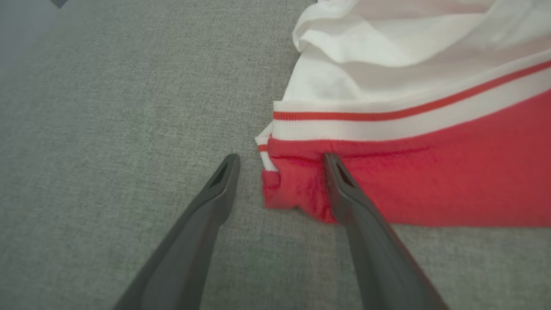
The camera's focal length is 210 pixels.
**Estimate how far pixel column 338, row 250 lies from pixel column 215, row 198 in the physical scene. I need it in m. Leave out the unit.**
0.053

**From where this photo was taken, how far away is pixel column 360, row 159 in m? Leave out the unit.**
0.091

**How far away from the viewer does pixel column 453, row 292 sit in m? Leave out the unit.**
0.074

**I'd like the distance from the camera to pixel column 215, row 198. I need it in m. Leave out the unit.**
0.078

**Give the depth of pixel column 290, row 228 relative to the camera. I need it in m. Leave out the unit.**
0.088

